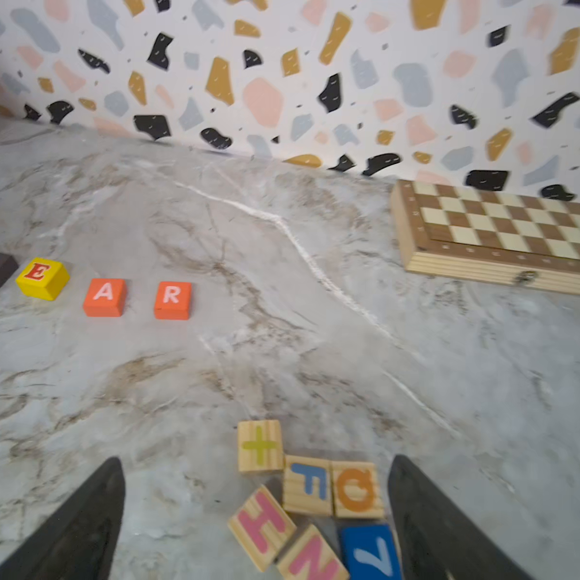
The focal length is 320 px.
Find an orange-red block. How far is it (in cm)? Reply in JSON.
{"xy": [172, 300], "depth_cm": 28.6}
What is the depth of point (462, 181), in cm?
47.4
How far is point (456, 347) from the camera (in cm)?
29.3
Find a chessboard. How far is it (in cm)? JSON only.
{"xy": [472, 234], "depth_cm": 34.3}
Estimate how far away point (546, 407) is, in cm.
26.4
